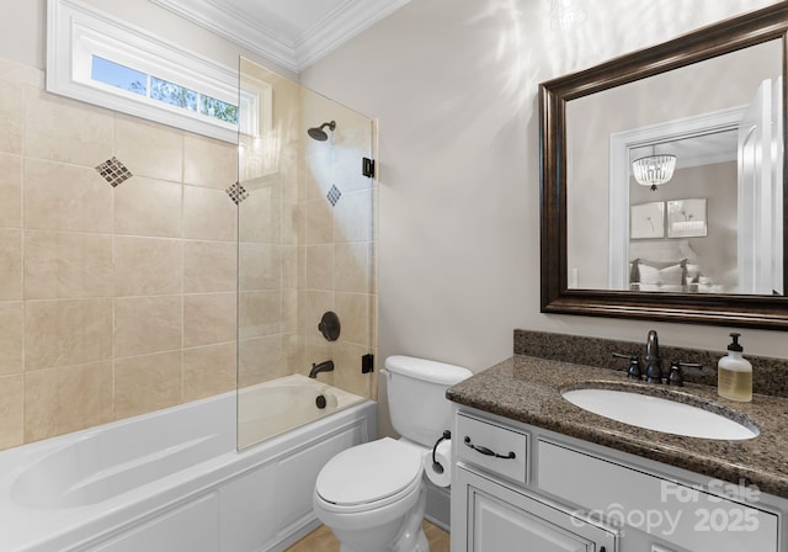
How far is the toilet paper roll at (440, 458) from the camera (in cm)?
138.8
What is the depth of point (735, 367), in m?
0.966
